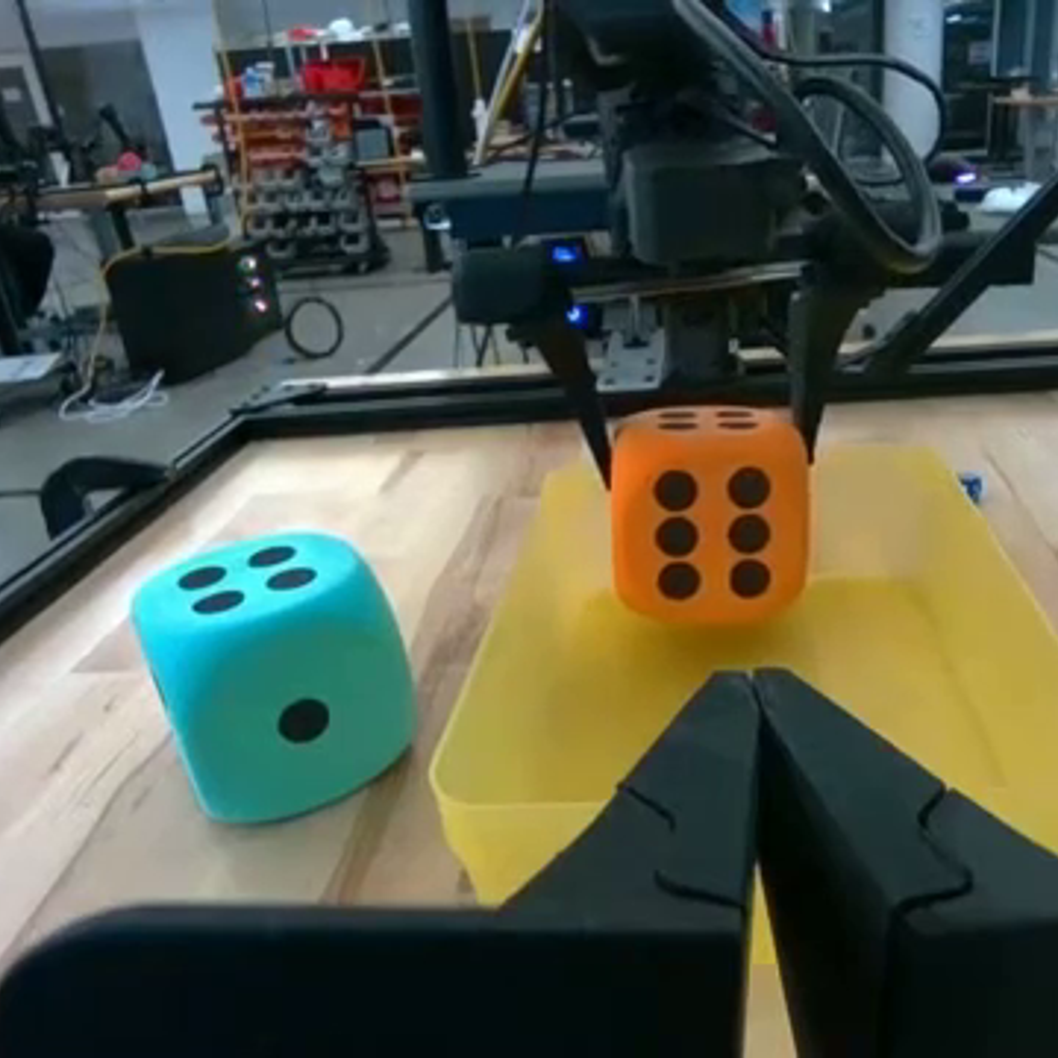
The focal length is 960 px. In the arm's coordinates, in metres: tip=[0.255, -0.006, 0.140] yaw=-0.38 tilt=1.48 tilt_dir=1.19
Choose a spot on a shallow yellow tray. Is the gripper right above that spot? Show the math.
Shallow yellow tray: at (983, 662)
Where the gripper would land: below the image
Offset right in the image ≈ 0.100 m
Offset up in the image ≈ 0.221 m
Image right, in the arm's axes = (cos(yaw), sin(yaw)) = (cos(-0.38), sin(-0.38)) = (0.929, -0.371)
Image up, in the arm's axes = (-sin(yaw), cos(yaw)) = (0.371, 0.929)
Move = offset right × image right + offset up × image up = 0.100 × (0.929, -0.371) + 0.221 × (0.371, 0.929) = (0.175, 0.168) m
Goal = tip + move = (0.255, -0.006) + (0.175, 0.168) = (0.430, 0.162) m
Distance to move = √(0.175² + 0.168²) = 0.243 m
Lined up (within 0.02 m)? 0.243 ≥ 0.02, so no
